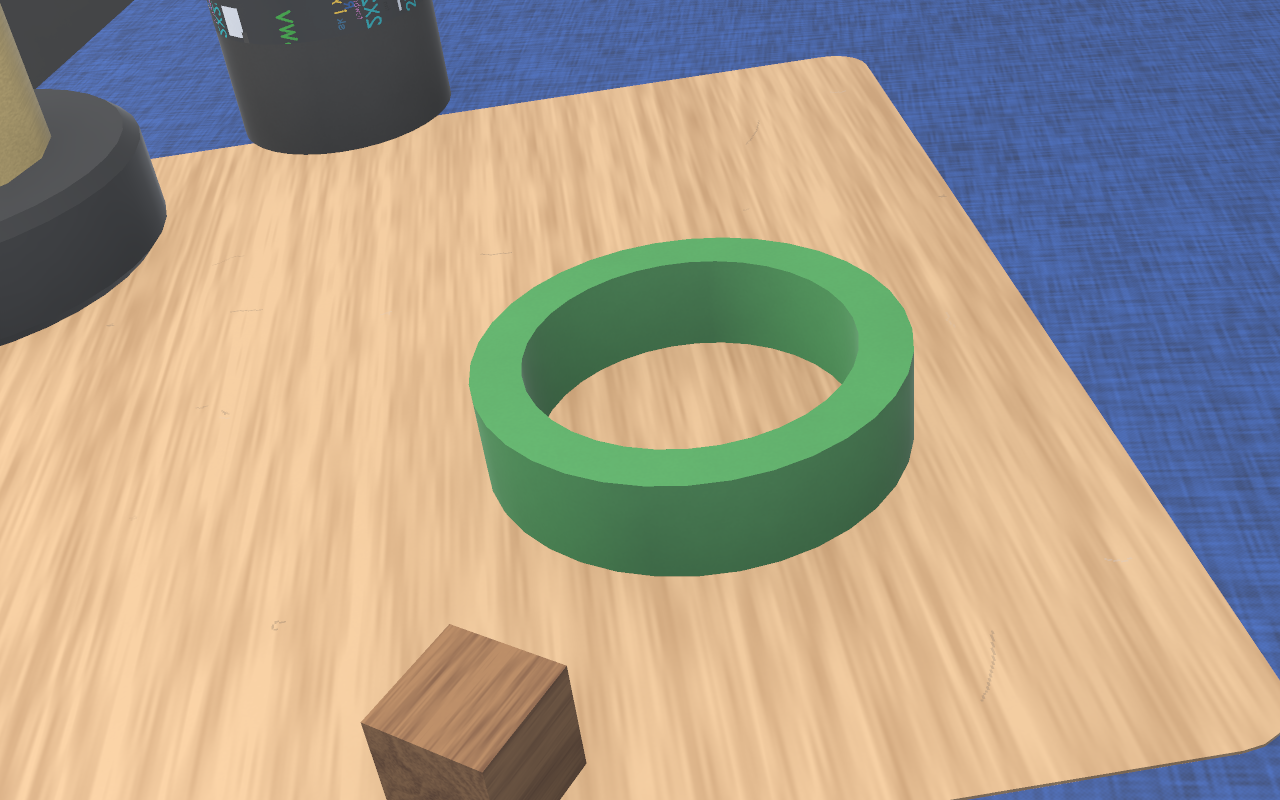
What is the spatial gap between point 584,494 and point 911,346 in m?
0.080

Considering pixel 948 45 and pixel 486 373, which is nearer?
pixel 486 373

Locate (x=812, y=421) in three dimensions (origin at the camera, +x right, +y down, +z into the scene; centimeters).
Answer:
(3.5, 0.4, 28.6)

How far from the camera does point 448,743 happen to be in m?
0.225

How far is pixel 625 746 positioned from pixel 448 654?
1.48 inches

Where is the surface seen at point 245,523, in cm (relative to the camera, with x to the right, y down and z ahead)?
(-9.0, 2.8, 31.9)

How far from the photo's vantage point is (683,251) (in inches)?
13.76

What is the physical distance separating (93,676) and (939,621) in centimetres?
17.0

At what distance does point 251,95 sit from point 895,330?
0.271 metres

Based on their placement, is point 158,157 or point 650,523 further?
point 158,157

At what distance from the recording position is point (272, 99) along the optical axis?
475mm

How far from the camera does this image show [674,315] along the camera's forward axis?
0.353 metres

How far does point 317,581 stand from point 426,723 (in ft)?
0.261

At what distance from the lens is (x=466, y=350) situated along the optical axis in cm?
36.8

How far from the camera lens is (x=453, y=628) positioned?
0.809 feet

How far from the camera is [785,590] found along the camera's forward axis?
0.281 meters

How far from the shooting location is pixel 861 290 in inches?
12.79

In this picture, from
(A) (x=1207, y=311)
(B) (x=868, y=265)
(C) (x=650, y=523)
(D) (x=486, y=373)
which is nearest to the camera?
(C) (x=650, y=523)

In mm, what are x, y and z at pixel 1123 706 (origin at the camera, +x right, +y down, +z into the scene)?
(86, 54, 247)

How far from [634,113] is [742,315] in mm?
155

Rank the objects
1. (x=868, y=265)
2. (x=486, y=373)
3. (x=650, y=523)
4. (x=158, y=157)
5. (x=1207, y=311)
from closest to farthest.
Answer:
1. (x=650, y=523)
2. (x=486, y=373)
3. (x=1207, y=311)
4. (x=868, y=265)
5. (x=158, y=157)

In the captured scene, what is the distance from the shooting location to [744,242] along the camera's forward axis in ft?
1.148
